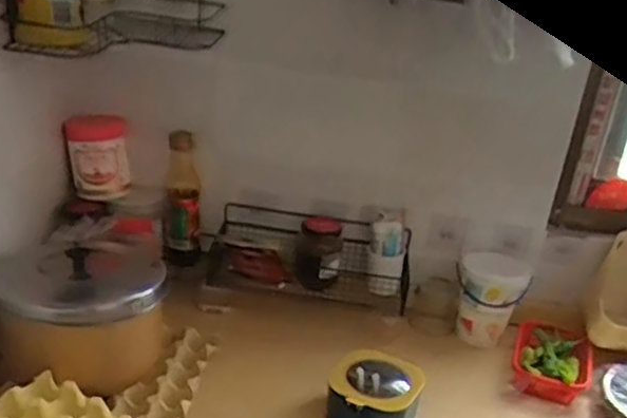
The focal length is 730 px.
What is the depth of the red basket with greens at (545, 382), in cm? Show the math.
Edges: (551, 325), (551, 402)
Real size ≈ 11.3 cm
Size in pixels = 402 - 325 = 77 px
Distance from the camera = focal length · real size / size in pixels = 730 · 11.3 / 77 = 107.1 cm
